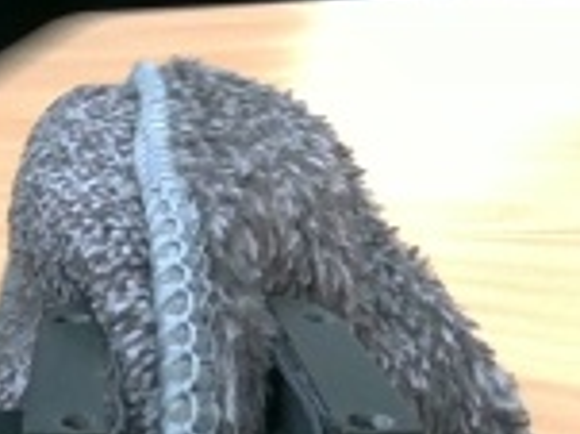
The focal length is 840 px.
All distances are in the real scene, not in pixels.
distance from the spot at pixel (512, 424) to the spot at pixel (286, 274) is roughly 1.4 inches
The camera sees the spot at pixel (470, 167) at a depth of 15.0 inches.
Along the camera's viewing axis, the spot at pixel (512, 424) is 4.4 inches out.
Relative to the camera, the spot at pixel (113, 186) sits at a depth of 3.9 inches.
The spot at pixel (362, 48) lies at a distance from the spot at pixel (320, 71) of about 1.3 inches.
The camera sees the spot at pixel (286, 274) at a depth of 3.9 inches.
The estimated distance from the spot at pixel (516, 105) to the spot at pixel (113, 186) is 13.6 inches.
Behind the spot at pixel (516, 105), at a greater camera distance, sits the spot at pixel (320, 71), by 3.7 inches.
